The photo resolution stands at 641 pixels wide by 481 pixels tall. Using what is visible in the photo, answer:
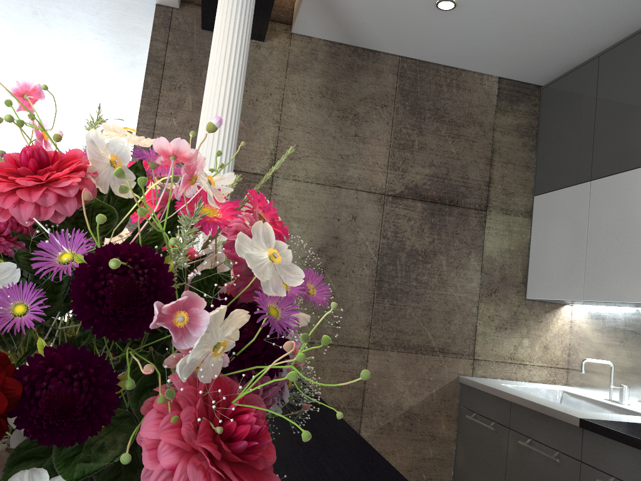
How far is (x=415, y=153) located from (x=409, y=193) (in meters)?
0.28

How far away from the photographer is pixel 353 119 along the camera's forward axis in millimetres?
3664

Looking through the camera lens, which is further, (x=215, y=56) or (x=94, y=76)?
(x=94, y=76)

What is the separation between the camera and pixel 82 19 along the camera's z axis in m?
3.80

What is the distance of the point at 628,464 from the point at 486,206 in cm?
196

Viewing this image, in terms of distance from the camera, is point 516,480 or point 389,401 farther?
point 389,401

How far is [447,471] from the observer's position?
3604 millimetres

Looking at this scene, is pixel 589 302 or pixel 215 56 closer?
pixel 215 56

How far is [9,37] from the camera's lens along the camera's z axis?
4.25 metres

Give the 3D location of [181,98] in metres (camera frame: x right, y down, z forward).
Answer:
(-0.86, -0.88, 3.44)

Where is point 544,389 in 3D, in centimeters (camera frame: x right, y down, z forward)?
(144, 95, 356)

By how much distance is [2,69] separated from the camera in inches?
195

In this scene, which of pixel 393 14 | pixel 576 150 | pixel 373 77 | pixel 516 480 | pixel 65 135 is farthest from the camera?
pixel 65 135

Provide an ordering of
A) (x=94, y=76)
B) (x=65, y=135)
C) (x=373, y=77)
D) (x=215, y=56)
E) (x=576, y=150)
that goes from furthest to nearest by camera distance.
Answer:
1. (x=65, y=135)
2. (x=94, y=76)
3. (x=373, y=77)
4. (x=576, y=150)
5. (x=215, y=56)

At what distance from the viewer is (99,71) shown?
4720 millimetres

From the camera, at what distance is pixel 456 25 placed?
10.8 ft

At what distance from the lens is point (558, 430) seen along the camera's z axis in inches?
105

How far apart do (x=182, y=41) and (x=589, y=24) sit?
2.40 m

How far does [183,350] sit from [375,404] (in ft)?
10.7

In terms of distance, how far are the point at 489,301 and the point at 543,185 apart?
876 mm

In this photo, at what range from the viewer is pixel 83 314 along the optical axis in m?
0.40

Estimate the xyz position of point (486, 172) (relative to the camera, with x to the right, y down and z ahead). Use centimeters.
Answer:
(115, -47, 384)

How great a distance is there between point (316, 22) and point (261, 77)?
48cm
